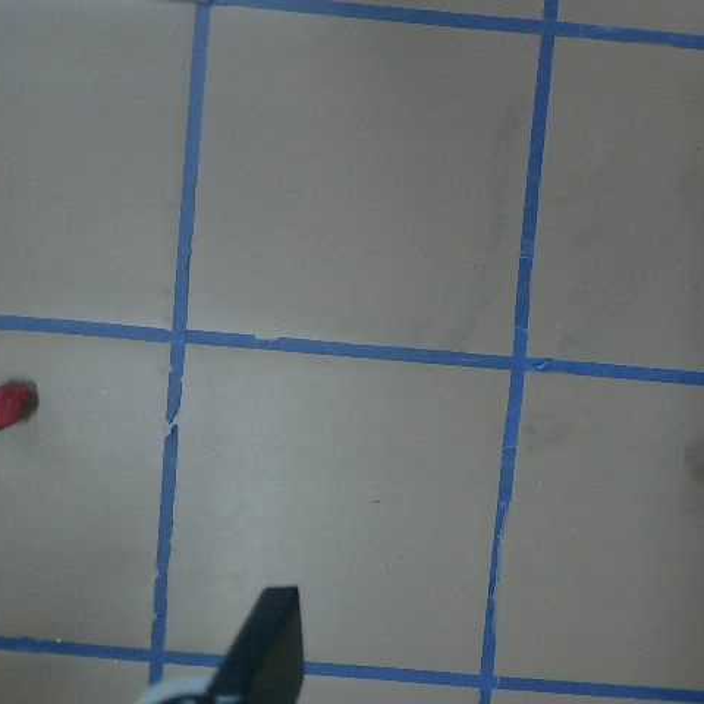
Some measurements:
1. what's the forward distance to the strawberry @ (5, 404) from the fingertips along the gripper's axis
Approximately 29.9 centimetres.
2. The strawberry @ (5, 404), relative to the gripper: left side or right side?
Left.
